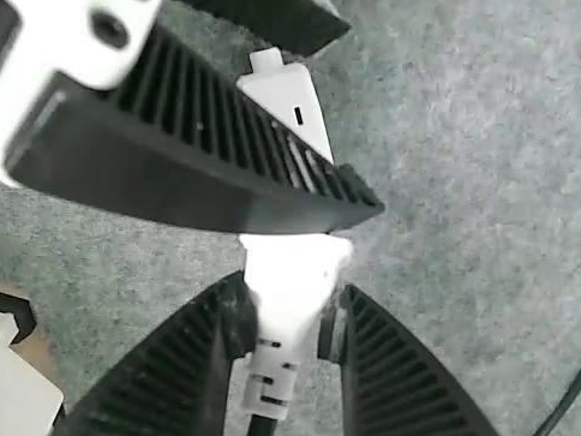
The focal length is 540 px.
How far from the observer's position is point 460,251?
252mm

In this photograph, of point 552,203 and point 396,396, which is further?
point 552,203

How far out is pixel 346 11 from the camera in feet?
0.683

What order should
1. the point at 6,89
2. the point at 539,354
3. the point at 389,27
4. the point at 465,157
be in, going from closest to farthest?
the point at 6,89
the point at 389,27
the point at 465,157
the point at 539,354

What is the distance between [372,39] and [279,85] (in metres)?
0.046

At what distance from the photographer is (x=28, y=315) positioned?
244 millimetres

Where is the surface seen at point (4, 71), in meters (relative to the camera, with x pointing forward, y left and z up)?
(0.066, 0.034, 0.017)

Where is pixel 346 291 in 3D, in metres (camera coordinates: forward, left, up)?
(0.119, -0.012, -0.016)

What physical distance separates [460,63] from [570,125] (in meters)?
0.061

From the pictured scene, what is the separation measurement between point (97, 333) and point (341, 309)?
6.76 inches

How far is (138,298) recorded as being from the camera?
0.810 ft

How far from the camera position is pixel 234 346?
0.111 m

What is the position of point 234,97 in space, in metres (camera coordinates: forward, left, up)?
(0.089, 0.009, 0.020)

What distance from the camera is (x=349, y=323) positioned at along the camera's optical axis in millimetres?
109

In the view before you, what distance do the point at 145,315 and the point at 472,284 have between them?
0.154m

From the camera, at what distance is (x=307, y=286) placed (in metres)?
0.115

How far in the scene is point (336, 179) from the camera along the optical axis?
101 millimetres

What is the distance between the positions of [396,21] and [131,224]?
138 millimetres

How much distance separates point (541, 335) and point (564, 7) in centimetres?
15.9

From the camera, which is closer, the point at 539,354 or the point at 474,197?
the point at 474,197

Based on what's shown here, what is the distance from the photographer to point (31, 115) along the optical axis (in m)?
0.068

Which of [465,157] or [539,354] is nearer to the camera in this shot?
[465,157]

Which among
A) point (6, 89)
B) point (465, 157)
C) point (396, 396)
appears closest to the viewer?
point (6, 89)
